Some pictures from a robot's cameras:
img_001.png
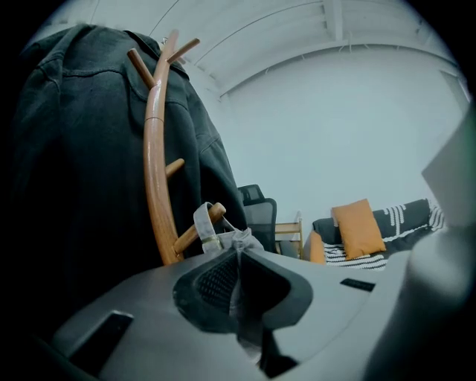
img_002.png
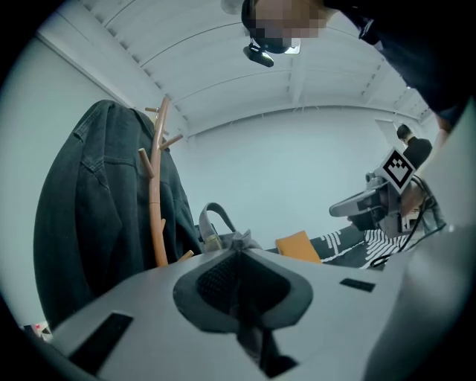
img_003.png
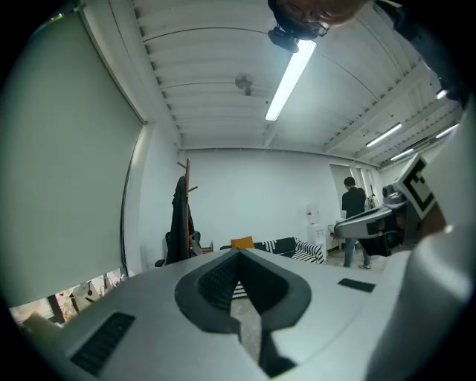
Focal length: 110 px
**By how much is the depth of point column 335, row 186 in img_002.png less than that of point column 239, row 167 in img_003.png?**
119 cm

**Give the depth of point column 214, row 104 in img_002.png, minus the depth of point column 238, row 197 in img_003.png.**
-77 cm

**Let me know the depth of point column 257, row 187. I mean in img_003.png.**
250 cm

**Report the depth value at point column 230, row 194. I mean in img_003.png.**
240 cm

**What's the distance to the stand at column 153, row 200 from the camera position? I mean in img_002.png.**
28 cm

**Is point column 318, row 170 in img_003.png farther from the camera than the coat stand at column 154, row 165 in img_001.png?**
yes

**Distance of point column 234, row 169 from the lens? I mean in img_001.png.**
169 cm

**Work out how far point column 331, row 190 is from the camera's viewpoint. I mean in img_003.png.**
275 cm

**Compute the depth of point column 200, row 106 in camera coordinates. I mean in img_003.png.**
163 cm

